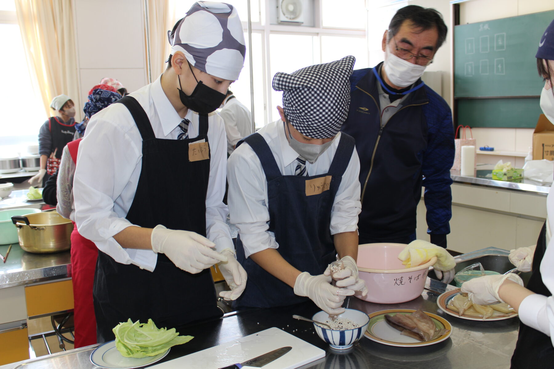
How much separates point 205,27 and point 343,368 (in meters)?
1.06

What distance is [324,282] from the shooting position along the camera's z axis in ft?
4.29

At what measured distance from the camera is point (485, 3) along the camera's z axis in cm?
543

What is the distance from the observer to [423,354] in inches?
45.3

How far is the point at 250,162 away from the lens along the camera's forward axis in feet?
4.85

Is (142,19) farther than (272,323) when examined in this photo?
Yes

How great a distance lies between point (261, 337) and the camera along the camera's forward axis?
126cm

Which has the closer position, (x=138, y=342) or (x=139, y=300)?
(x=138, y=342)

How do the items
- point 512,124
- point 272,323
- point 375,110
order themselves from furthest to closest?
point 512,124, point 375,110, point 272,323

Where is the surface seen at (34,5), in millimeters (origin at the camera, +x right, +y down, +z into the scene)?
(-3259, -2407, 5977)

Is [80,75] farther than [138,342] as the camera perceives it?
Yes

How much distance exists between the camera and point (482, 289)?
1.09m

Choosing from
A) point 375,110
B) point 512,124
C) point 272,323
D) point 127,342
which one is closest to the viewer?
point 127,342

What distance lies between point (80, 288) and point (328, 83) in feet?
5.18

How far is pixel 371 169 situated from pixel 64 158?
1.43m

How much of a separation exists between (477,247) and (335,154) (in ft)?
9.60

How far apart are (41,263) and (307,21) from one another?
23.0 ft

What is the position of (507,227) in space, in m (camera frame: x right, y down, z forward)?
(1.92, 0.36, 3.70)

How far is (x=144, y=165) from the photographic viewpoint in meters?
1.42

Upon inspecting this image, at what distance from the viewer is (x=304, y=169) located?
1.58 meters

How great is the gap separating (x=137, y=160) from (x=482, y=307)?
116cm

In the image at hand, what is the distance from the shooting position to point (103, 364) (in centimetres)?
113

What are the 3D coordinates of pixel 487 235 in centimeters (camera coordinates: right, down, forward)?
(183, 44, 388)
